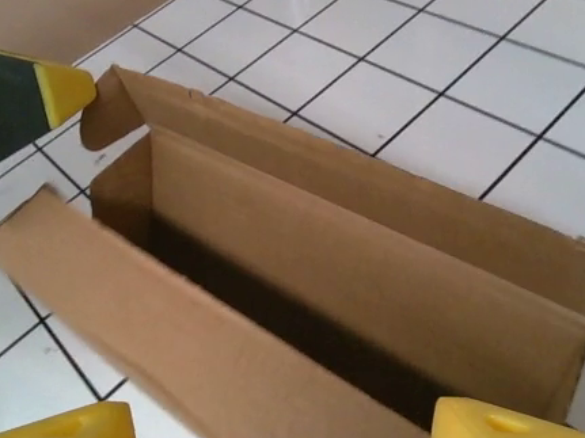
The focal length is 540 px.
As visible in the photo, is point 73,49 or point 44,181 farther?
point 73,49

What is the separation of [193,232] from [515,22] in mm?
416

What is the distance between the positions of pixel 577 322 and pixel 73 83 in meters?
0.273

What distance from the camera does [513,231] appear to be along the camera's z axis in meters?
0.224

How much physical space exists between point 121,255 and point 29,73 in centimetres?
11.0

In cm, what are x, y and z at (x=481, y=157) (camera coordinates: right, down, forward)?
(15.9, -5.2, 46.1)

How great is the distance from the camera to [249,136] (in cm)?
27.9

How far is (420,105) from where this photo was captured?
1.680ft

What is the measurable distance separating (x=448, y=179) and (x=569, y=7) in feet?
0.861

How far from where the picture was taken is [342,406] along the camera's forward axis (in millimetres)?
195

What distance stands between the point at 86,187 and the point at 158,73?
174mm

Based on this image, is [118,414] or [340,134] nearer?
[118,414]

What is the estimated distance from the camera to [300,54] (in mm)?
593

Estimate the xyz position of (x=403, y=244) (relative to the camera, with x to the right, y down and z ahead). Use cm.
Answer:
(5.4, 1.3, 26.6)

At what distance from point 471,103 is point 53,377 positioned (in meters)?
0.428

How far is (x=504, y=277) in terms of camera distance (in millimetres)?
240

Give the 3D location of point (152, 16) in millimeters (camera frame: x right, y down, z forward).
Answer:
(-184, -265, 700)

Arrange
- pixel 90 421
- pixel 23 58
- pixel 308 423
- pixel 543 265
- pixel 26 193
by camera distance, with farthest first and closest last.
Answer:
pixel 26 193 > pixel 23 58 > pixel 543 265 > pixel 308 423 > pixel 90 421

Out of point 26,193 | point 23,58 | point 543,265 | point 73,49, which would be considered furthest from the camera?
point 73,49

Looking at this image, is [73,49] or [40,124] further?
[73,49]

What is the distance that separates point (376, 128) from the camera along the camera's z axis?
50.4cm

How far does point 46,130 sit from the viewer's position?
280mm

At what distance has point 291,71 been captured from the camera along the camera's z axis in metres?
0.577
